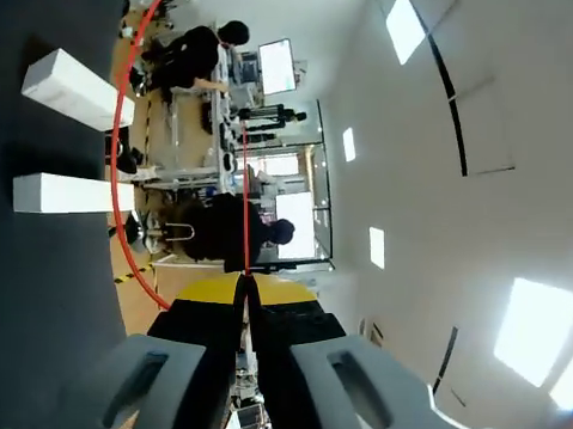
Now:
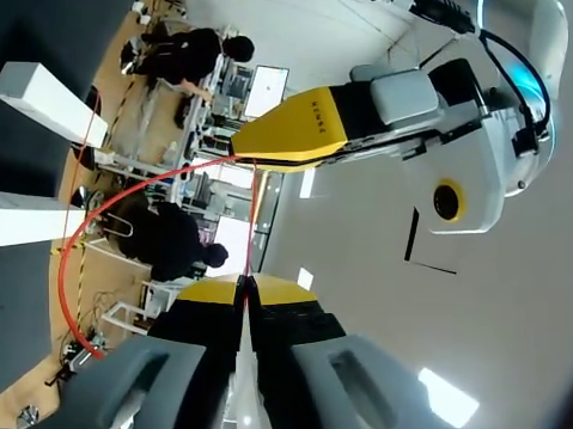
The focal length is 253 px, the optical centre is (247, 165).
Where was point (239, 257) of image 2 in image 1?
[308, 230]
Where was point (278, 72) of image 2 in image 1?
[280, 45]
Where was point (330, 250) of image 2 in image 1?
[392, 197]
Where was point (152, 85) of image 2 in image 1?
[169, 99]
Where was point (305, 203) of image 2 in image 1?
[352, 165]
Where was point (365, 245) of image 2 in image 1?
[422, 178]
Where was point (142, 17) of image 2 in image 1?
[135, 39]
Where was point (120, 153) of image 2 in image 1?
[160, 167]
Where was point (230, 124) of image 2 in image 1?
[256, 113]
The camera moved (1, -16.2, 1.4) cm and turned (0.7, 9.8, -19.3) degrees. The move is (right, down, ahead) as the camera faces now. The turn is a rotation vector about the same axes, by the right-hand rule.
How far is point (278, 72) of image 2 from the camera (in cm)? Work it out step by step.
Match in image 1: (280, 45)
Lens distortion: too large to triangulate
Depth by eye: about 257.0 cm
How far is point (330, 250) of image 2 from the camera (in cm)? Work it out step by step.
Match in image 1: (392, 197)
Lens distortion: too large to triangulate
Depth by eye: about 308.2 cm
